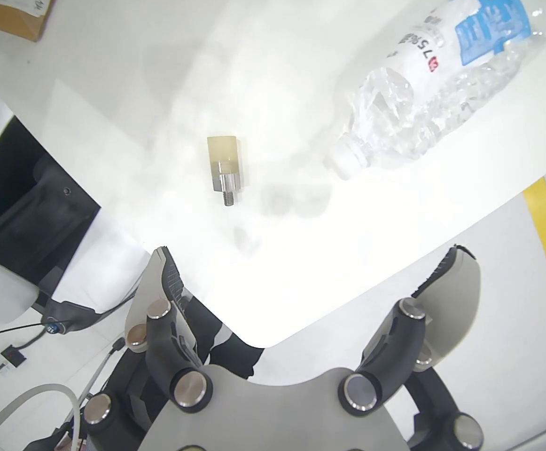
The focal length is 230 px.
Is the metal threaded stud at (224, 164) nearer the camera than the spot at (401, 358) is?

No.

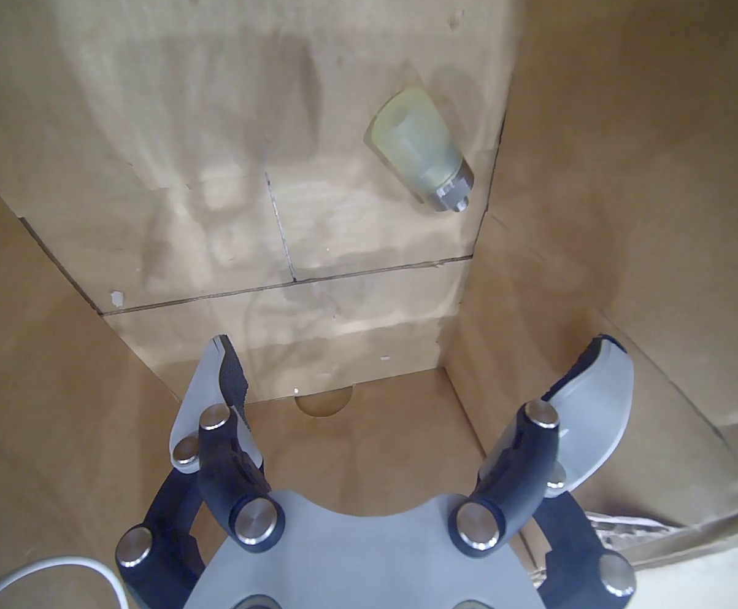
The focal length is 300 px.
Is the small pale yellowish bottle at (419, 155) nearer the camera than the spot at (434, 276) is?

Yes.

